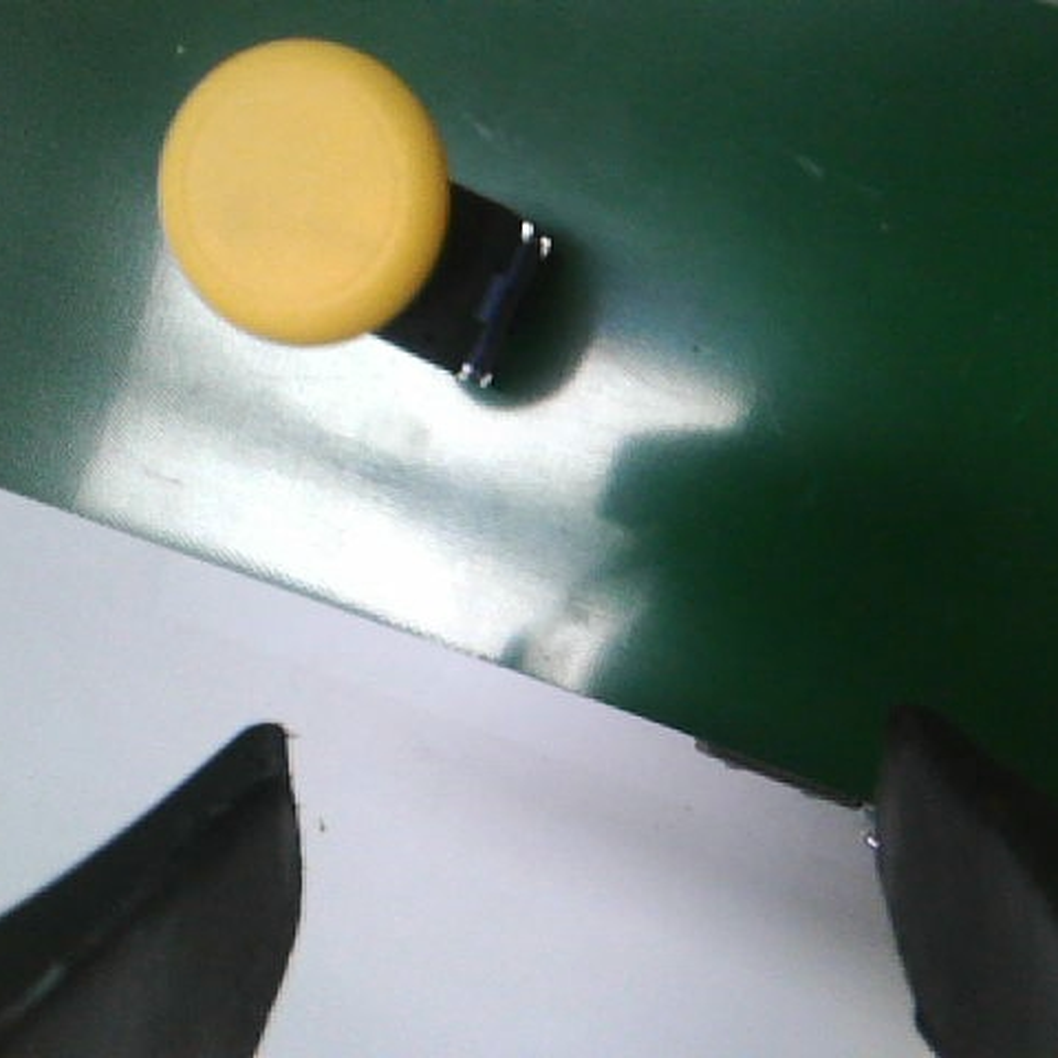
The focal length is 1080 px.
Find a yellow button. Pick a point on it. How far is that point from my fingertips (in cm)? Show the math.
Where the fingertips would meet: at (609, 801), depth ≈ 11.7 cm
Yellow button: at (303, 175), depth ≈ 13.4 cm
Ahead = object depth − fingertip depth = 13.4 − 11.7 = 1.7 cm
Right of the fingertips ≈ -3.7 cm
Down from the fingertips ≈ -7.2 cm
Total distance = √(ahead² + right² + down²) = √(1.7² + (-3.7)² + (-7.2)²) = 8.3 cm
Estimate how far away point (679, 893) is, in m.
0.279
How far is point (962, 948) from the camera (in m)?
0.095
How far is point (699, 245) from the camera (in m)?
0.206
